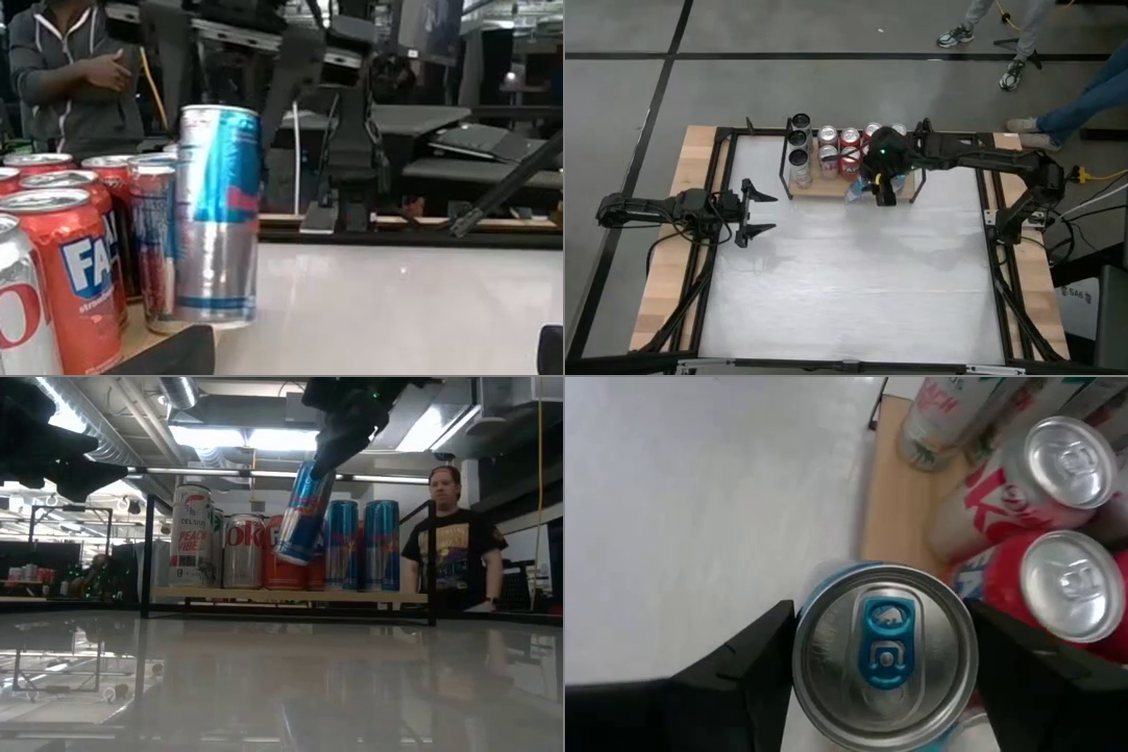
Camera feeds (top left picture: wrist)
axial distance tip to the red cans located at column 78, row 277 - 18 cm
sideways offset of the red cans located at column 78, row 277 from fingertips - 15 cm to the left
